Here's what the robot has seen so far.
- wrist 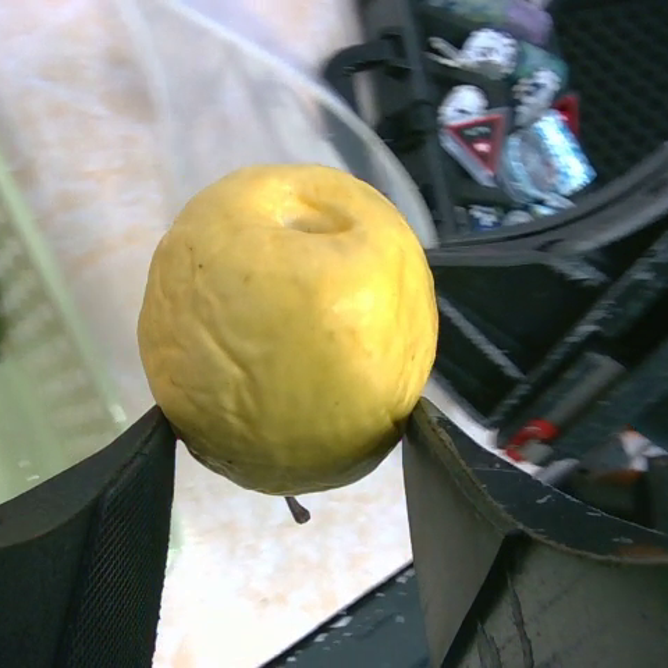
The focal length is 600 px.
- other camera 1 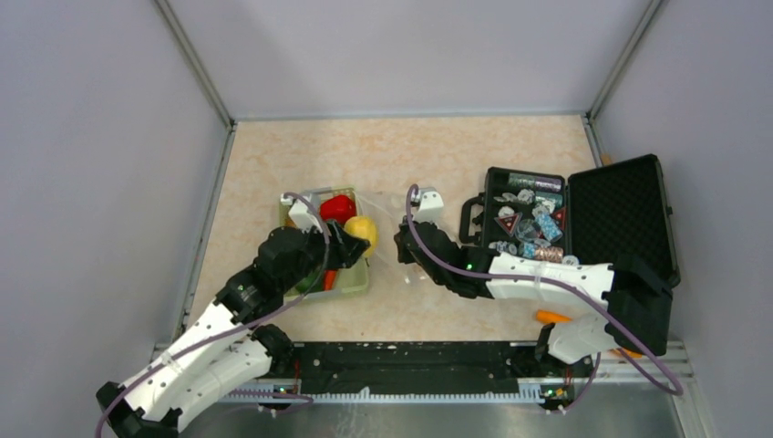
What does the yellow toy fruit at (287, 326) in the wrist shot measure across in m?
about 0.063 m
